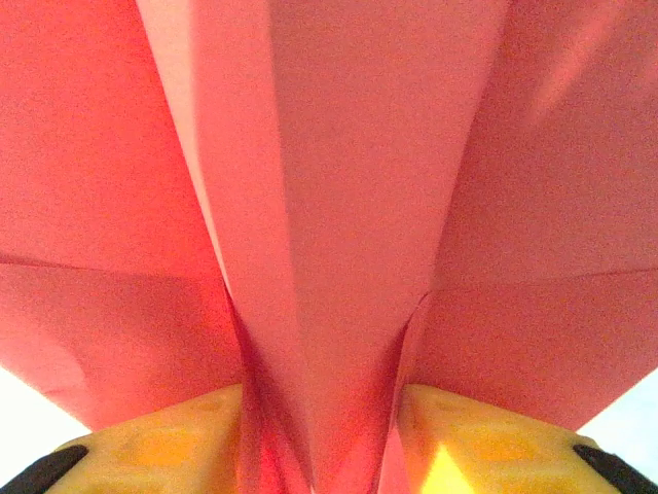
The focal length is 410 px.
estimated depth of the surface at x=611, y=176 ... 6.6 cm
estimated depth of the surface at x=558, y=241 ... 7.2 cm
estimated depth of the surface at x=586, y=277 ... 7.4 cm
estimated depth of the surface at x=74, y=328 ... 7.2 cm
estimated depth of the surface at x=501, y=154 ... 6.5 cm
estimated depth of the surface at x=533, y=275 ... 7.5 cm
